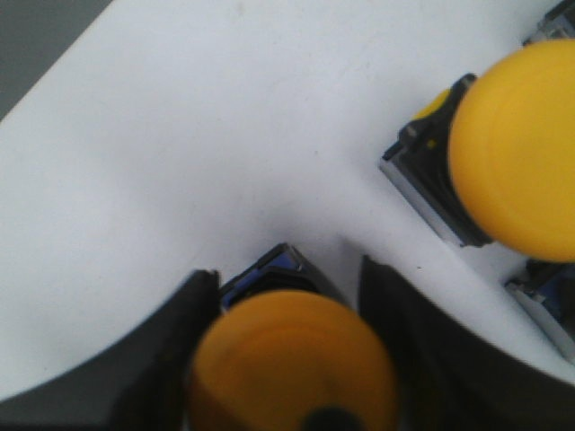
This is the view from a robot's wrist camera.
Question: How far off is point 349,113 from whoever took this picture in mm?
Answer: 152mm

Question: What's the camera's distance to point 190,108 in mm?
Answer: 155mm

Question: In this image, which is closer: point 475,356 or point 260,197?
Answer: point 475,356

Question: Tell me the distance between the camera and point 94,94. Answer in mm.
Answer: 156mm

Question: Tell me the distance from the viewpoint to point 546,36. Answer in mm.
Answer: 137mm

